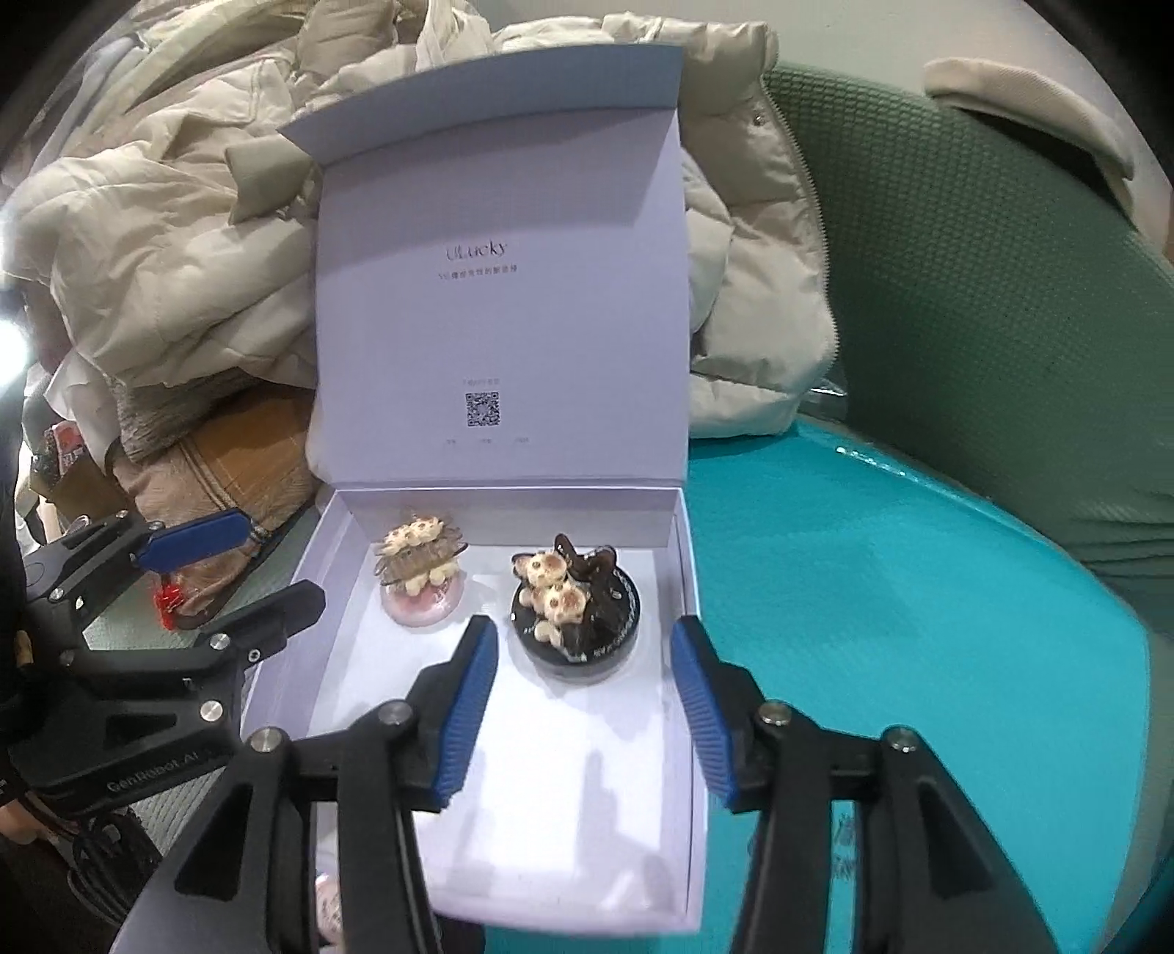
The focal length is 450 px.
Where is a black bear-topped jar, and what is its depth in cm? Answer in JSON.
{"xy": [577, 607], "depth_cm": 18.7}
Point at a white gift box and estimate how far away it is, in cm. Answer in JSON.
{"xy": [503, 276], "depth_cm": 21.5}
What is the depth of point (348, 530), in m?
0.28
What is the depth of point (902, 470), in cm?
31.7
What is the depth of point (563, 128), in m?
0.18
